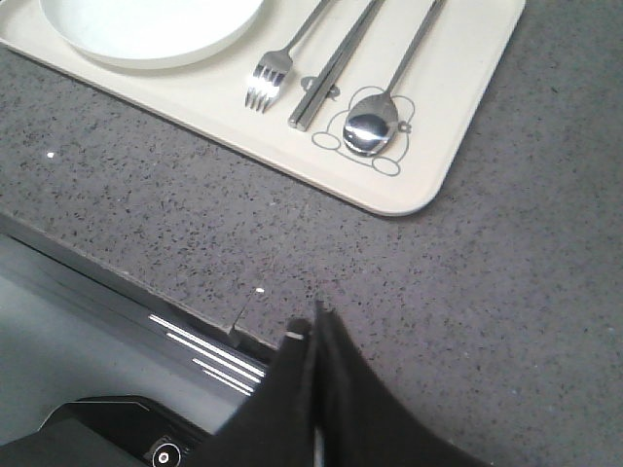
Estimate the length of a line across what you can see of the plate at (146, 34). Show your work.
True span ≈ 14.3 cm
Edge pixels: (60, 34), (241, 34)
Span in pixels = 241 - 60 = 181 px
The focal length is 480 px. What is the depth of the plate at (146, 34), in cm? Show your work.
Distance = focal length * true span / span in pixels = 480 * 14.3 / 181 = 37.9 cm
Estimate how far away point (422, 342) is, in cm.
28.0
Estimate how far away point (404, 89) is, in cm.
36.8
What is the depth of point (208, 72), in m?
0.371
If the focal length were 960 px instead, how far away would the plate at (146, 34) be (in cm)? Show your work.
Distance = focal length * true span / span in pixels = 960 * 14.3 / 181 = 75.8 cm
